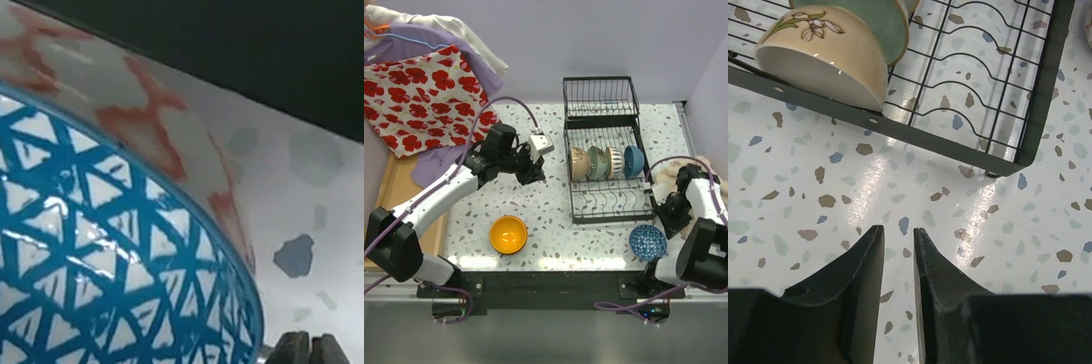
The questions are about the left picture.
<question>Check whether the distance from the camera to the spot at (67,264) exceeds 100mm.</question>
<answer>yes</answer>
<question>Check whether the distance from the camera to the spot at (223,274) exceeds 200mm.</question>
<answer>no</answer>
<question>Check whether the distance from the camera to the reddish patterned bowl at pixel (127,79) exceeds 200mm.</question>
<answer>no</answer>
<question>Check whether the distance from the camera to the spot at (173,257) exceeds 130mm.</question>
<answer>yes</answer>
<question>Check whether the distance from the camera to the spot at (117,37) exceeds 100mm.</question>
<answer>no</answer>
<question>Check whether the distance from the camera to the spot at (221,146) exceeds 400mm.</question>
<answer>no</answer>
